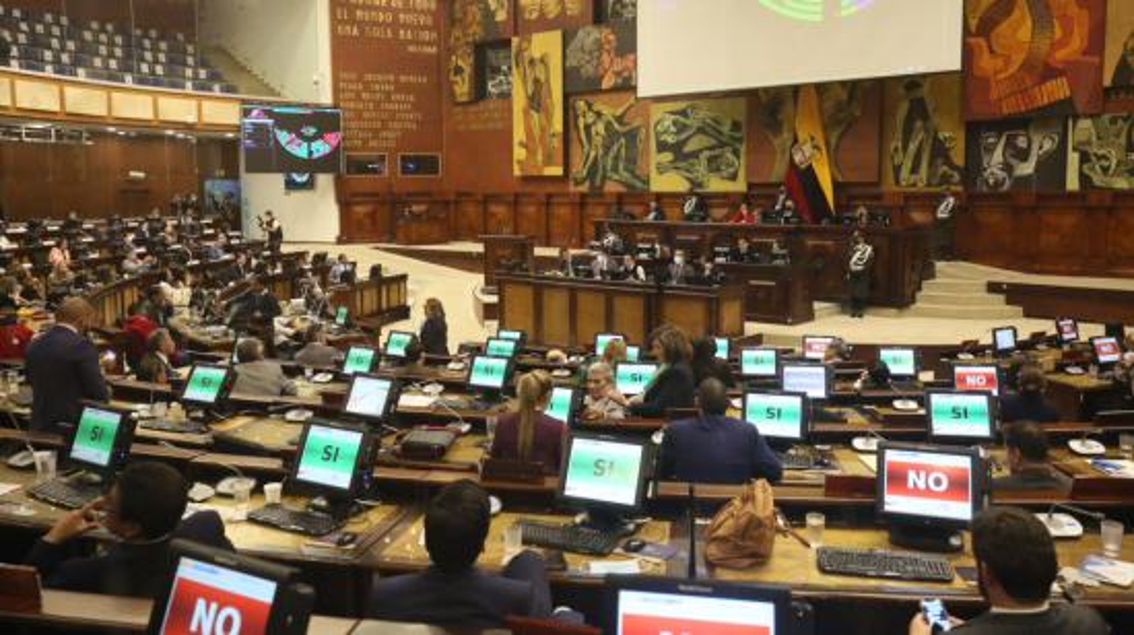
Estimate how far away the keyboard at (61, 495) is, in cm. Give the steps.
Opposite edges: (30, 486), (96, 498)
Actual size ≈ 33.0 cm
Size in the image = √((96 - 30)² + (498 - 486)²) = 67 px
Focal length ≈ 980 px
Depth = focal length × actual size / size in the image = 980 × 33.0 / 67 = 482.7 cm
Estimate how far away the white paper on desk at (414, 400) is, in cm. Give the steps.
Opposite edges: (398, 400), (435, 400)
Actual size ≈ 28.4 cm
Size in the image = 435 - 398 = 37 px
Depth = focal length × actual size / size in the image = 980 × 28.4 / 37 = 752.2 cm
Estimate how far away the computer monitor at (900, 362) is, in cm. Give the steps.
Opposite edges: (878, 358), (916, 358)
Actual size ≈ 35.1 cm
Size in the image = 916 - 878 = 38 px
Depth = focal length × actual size / size in the image = 980 × 35.1 / 38 = 905.2 cm
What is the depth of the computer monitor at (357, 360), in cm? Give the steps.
Opposite edges: (343, 359), (377, 359)
Actual size ≈ 30.3 cm
Size in the image = 377 - 343 = 34 px
Depth = focal length × actual size / size in the image = 980 × 30.3 / 34 = 873.4 cm
